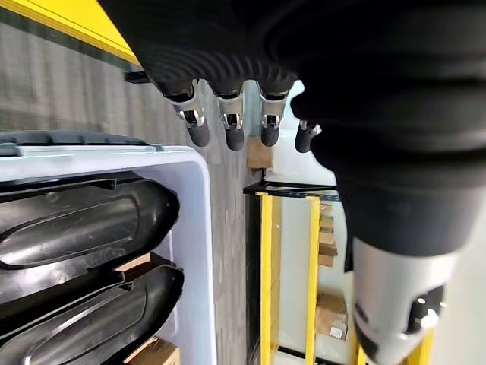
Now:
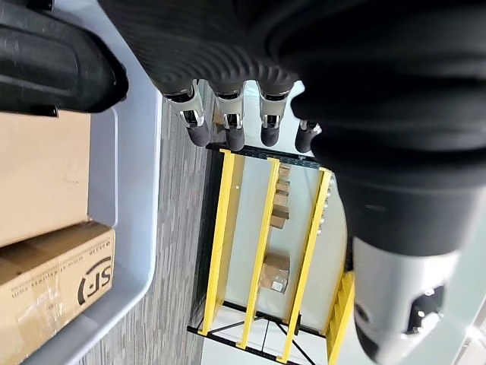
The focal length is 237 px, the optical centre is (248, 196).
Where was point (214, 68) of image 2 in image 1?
on the gripper
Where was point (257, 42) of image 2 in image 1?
on the gripper
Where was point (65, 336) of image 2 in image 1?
out of view
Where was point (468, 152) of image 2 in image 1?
on the gripper
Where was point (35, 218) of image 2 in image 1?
out of view
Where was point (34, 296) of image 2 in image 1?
out of view
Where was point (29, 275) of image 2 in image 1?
out of view
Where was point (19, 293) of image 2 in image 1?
out of view
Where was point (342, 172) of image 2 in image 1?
on the gripper
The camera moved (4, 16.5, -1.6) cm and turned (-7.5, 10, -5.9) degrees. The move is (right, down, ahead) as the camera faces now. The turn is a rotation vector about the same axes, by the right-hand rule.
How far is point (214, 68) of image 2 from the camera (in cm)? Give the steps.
Same point in image 1: it moves with the camera, so can't triangulate
Depth by eye ~ 8.5 cm
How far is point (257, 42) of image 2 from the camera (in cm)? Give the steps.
Same point in image 1: it moves with the camera, so can't triangulate
Depth by eye ~ 6.3 cm
